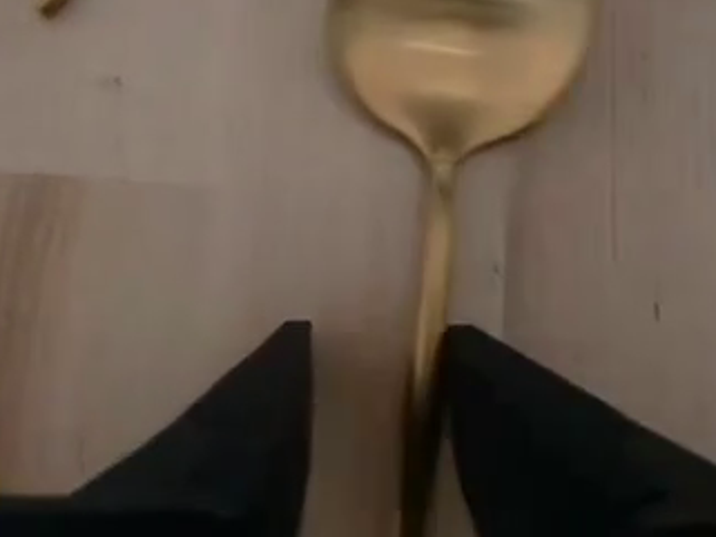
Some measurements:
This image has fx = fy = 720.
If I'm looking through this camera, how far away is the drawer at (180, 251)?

No drawer in view, so I can't say.

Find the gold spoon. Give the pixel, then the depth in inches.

(453, 36), 4.1 inches

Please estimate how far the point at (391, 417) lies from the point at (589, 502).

Around 1.5 inches

